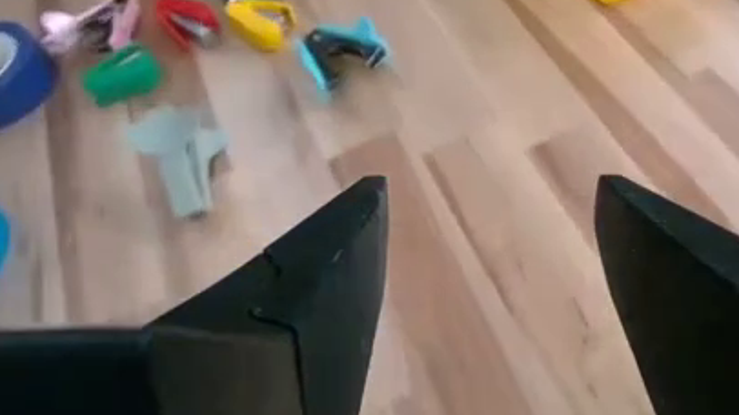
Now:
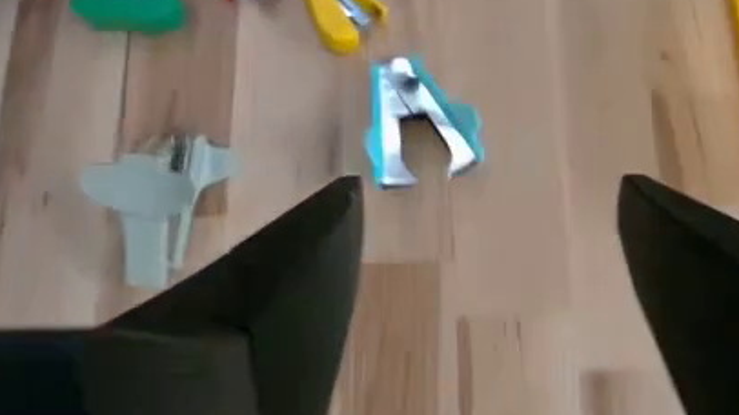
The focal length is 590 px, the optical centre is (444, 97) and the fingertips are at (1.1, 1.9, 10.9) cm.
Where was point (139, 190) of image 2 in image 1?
[162, 132]
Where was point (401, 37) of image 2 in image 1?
[308, 23]
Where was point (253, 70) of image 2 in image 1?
[219, 83]
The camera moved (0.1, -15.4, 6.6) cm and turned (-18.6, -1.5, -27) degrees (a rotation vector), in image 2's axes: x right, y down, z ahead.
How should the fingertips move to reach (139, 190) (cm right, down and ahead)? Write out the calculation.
Match in image 1: (162, 132)
Lens distortion: small
With the camera's turn undone = (162, 132) rotated by (18.6, 1.5, 27) degrees = (223, -195)
Disparity in y = -195 − 190 = -385 px
Pixels from centre = -195 − 97 = -292 px
Depth = (focal length × move down − pixels from centre × move ahead) / disparity = (590 × (-15.4) − (-292) × 6.6) / (-385) = (-9086 − (-1927.2)) / (-385) = -7158.8 / (-385) = 18.6 cm
Right of the camera = (x − centre x) × depth / focal length = (139 − 444) × 18.6 / 590 = -9.6 cm
Down from the camera = (y − centre y) × depth / focal length = (190 − 97) × 18.6 / 590 = 2.9 cm
Offset = (right, down, depth) − fingertips = (-9.6, 2.9, 18.6) − (1.1, 1.9, 10.9) = (-10.7, 1.0, 7.7) cm
Would closing now pinch that exact spot? no
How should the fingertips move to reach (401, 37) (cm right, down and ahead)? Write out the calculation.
Match in image 1: (308, 23)
Lens distortion: small
With the camera's turn undone = (308, 23) rotated by (18.6, 1.5, 27) degrees = (411, -238)
Disparity in y = -238 − 37 = -275 px
Pixels from centre = -238 − 97 = -335 px
Depth = (focal length × move down − pixels from centre × move ahead) / disparity = (590 × (-15.4) − (-335) × 6.6) / (-275) = (-9086 − (-2211)) / (-275) = -6875 / (-275) = 25.0 cm
Right of the camera = (x − centre x) × depth / focal length = (401 − 444) × 25.0 / 590 = -1.8 cm
Down from the camera = (y − centre y) × depth / focal length = (37 − 97) × 25.0 / 590 = -2.5 cm
Offset = (right, down, depth) − fingertips = (-1.8, -2.5, 25.0) − (1.1, 1.9, 10.9) = (-2.9, -4.4, 14.1) cm
Would closing now pinch that exact spot? no
